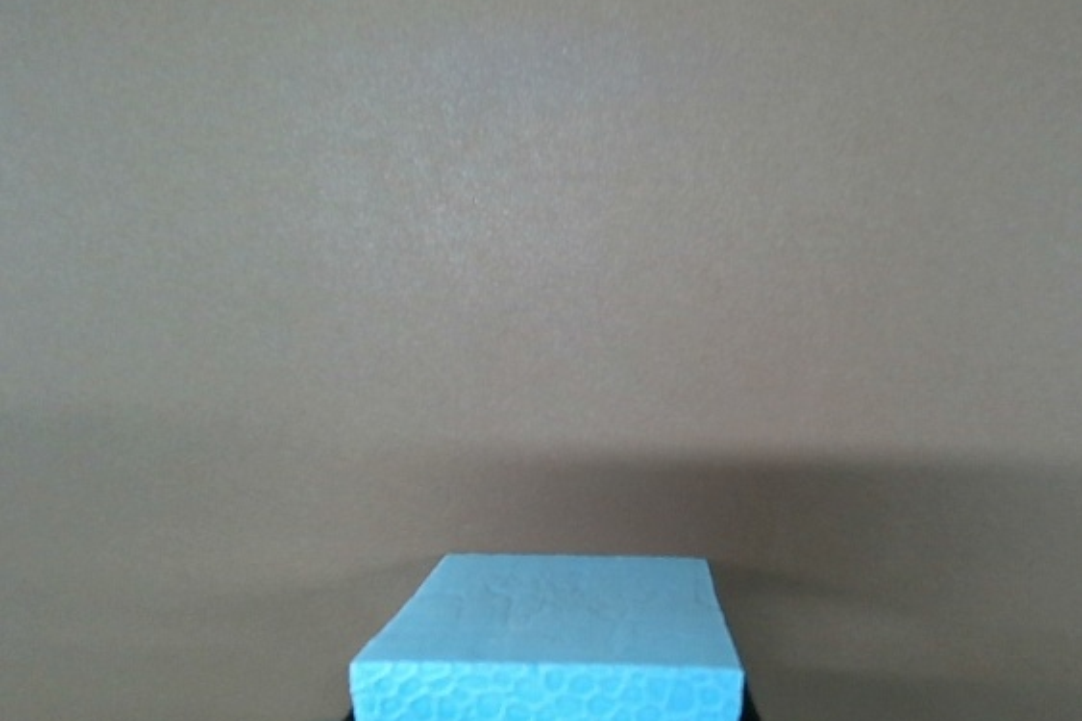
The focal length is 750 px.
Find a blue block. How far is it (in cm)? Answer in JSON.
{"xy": [548, 702], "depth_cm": 11.6}
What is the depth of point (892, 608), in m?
0.169
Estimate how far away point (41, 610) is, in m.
0.175
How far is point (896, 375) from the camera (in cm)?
16.5
